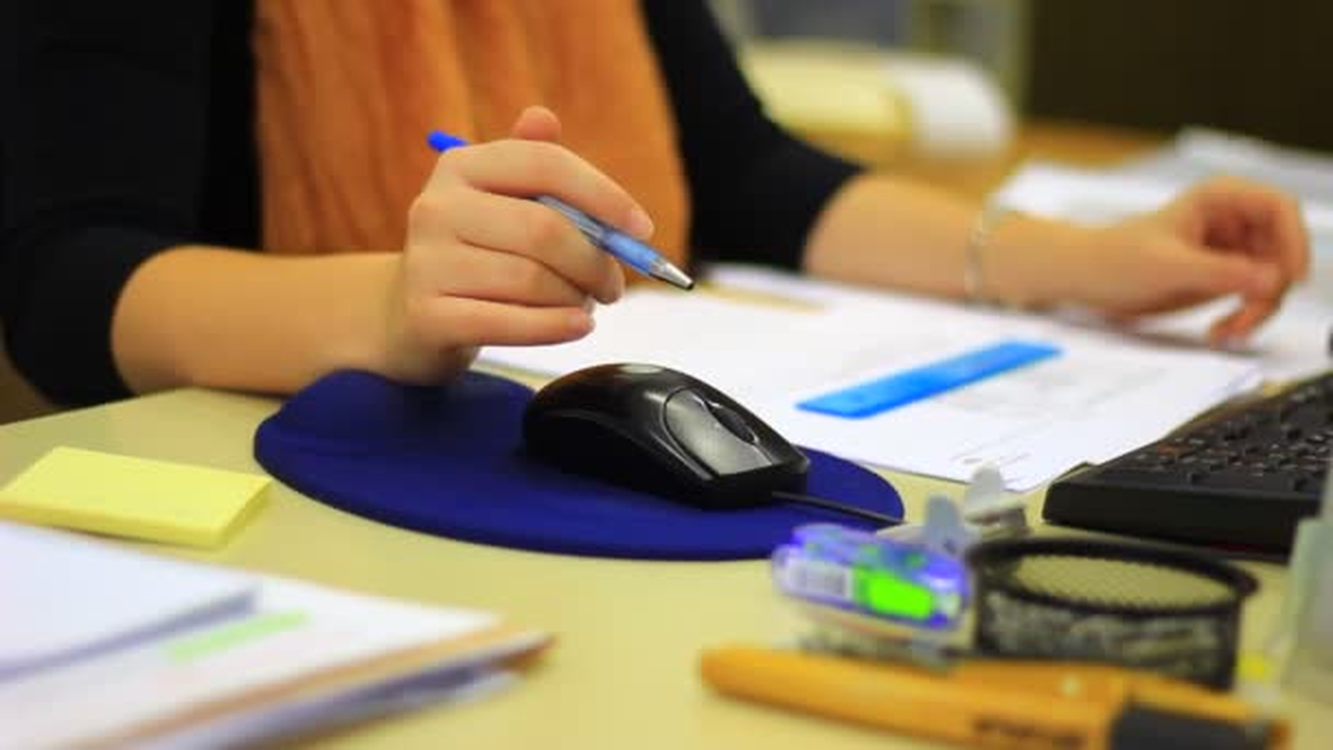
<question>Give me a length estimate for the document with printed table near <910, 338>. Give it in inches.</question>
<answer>13 in</answer>
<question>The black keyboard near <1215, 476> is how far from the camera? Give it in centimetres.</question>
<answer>91 cm</answer>
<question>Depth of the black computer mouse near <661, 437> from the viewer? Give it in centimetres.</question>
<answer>91 cm</answer>
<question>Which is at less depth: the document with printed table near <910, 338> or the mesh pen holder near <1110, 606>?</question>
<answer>the mesh pen holder</answer>
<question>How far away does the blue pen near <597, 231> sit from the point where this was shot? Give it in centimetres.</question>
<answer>94 cm</answer>
